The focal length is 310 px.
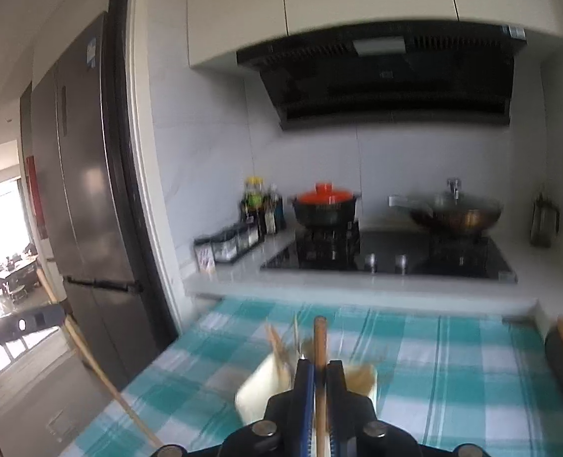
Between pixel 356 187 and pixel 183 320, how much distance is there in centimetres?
84.7

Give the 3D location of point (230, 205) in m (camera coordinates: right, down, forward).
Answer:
(-0.208, -0.097, 1.241)

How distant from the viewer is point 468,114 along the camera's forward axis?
89.1cm

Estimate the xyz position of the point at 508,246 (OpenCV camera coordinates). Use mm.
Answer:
(786, 27, 856)

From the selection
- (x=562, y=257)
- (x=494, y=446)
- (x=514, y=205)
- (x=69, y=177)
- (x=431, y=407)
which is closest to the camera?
(x=494, y=446)

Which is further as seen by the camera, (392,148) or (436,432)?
(392,148)

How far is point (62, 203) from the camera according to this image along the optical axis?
3.778 ft

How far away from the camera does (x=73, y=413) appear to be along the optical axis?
4.484ft

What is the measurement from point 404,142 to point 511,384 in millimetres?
960

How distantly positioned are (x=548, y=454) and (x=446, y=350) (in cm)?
31.2

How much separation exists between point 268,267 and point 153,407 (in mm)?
562

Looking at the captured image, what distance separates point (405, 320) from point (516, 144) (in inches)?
34.36

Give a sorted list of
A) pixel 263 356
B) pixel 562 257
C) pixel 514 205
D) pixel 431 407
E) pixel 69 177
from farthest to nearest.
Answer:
pixel 69 177 > pixel 514 205 > pixel 562 257 > pixel 263 356 > pixel 431 407

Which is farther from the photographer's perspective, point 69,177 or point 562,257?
point 69,177

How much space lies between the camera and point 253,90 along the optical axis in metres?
1.310

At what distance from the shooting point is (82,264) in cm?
119.1

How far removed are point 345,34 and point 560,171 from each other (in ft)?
2.777

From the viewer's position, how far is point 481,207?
745mm

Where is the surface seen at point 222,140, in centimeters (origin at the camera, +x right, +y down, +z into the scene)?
(-24.2, -35.7, 118.9)

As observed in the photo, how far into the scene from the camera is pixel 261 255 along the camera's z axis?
3.518ft

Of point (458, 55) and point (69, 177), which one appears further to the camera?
point (69, 177)

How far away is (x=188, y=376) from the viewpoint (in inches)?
22.77

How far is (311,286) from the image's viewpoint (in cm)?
78.5
